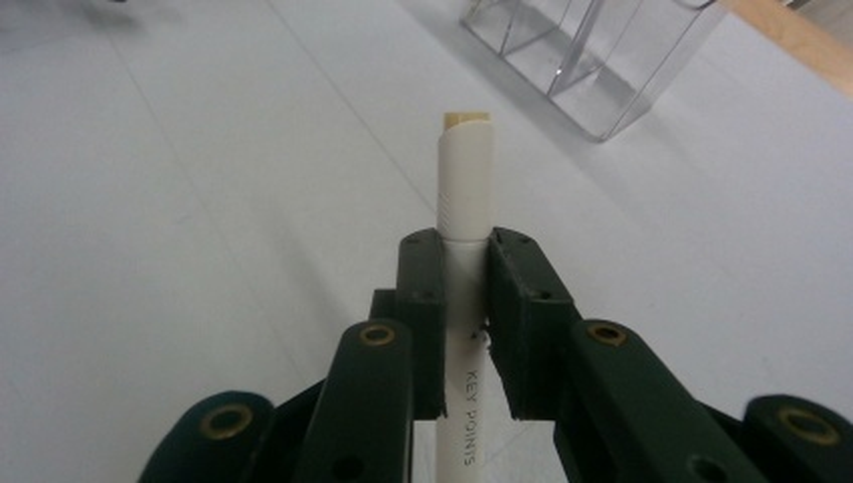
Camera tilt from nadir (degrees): 28
